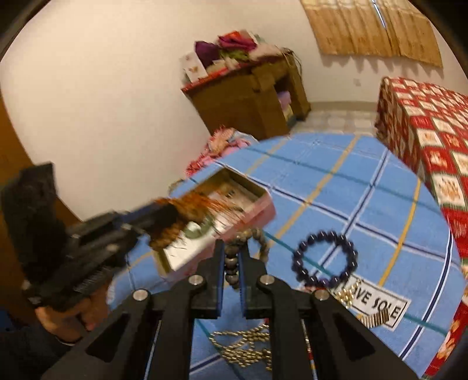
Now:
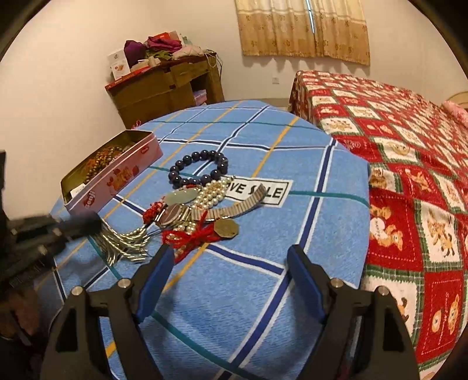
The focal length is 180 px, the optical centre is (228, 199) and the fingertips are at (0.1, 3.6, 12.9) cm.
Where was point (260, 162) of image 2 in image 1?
[389, 265]
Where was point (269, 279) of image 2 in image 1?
out of view
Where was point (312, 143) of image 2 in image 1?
[435, 247]
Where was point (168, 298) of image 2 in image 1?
out of view
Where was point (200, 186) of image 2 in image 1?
[329, 290]
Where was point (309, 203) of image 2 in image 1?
[413, 332]
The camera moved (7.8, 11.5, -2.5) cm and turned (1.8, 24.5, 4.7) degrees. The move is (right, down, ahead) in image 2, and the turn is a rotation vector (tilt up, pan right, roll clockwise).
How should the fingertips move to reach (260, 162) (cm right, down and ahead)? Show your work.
Same point in image 1: (389, 265)
Lens distortion: too large to triangulate
Estimated depth ≈ 22.0 cm
Right of the camera ≈ 4.1 cm
Down from the camera ≈ -4.7 cm
Offset = (right, down, depth) - fingertips = (4.1, -4.7, 22.0) - (0.1, 3.6, 12.9) = (4.0, -8.3, 9.1) cm
Would the fingertips close on that exact spot? no
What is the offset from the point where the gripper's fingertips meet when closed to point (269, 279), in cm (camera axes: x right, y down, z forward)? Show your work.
Same point in image 1: out of view, so can't triangulate
Estimated depth ≈ 11.4 cm
Right of the camera ≈ 2.9 cm
Down from the camera ≈ 5.5 cm
Offset = (right, down, depth) - fingertips = (2.9, 5.5, 11.4) - (0.1, 3.6, 12.9) = (2.8, 1.9, -1.5) cm
Would the fingertips close on that exact spot? maybe
